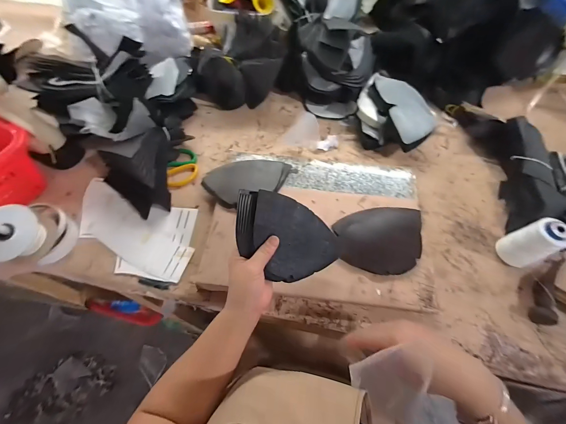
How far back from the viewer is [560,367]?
0.392m

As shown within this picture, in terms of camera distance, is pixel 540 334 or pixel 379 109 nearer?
pixel 540 334

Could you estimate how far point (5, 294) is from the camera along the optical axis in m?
1.240

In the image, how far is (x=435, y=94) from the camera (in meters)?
0.681

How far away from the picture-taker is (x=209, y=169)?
1.909 ft

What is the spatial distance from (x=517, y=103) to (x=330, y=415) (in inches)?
32.43

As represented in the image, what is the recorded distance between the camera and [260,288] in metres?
0.363

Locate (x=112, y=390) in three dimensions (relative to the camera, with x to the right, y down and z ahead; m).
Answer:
(-0.647, 0.678, 1.002)

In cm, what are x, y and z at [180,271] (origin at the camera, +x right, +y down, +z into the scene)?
(-18.3, 10.7, 47.3)

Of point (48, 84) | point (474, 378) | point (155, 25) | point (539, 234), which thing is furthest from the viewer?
point (155, 25)

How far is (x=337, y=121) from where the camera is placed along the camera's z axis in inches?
26.45

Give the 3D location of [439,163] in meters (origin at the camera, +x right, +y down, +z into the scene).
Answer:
(0.353, -0.108, 0.594)

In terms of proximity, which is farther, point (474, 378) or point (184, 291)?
point (184, 291)

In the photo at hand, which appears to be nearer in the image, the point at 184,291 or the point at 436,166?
the point at 184,291

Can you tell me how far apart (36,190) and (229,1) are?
0.678 m

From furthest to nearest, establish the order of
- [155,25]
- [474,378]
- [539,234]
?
[155,25], [539,234], [474,378]

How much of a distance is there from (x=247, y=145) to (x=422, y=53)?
0.499 m

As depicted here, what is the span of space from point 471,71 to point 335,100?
1.081 ft

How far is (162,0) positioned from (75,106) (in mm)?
408

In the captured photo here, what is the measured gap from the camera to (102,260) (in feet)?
1.609

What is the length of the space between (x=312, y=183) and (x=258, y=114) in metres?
0.266

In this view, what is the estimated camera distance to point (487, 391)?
10.89 inches

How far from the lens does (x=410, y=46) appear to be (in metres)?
0.641
